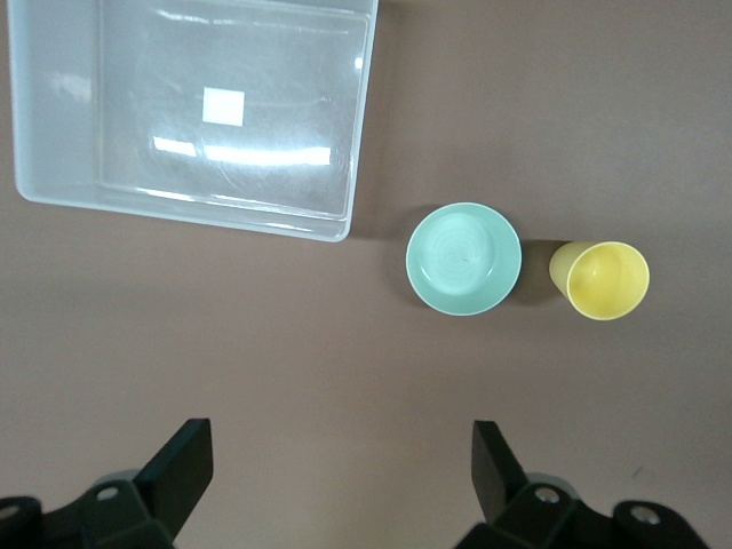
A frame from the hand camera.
<question>Should a hand pushing the cup toward the gripper rest on its right side, camera's view?</question>
<answer>yes</answer>
<question>Which direction in the picture, left or right, would the cup travel if it were pushed directly away from the gripper?</question>
<answer>right</answer>
